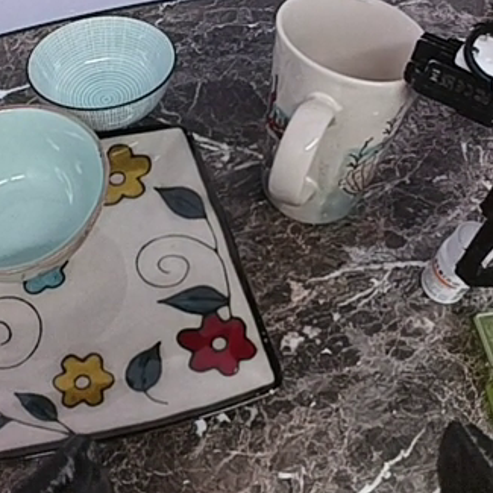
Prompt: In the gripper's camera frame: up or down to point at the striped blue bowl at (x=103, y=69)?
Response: Needs to go up.

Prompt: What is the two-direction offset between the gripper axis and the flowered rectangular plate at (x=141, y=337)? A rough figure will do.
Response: The gripper should go 3 inches to the left and 4 inches down.

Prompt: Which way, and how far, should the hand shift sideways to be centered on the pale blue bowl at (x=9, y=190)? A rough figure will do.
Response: Estimate: 6 inches to the left.

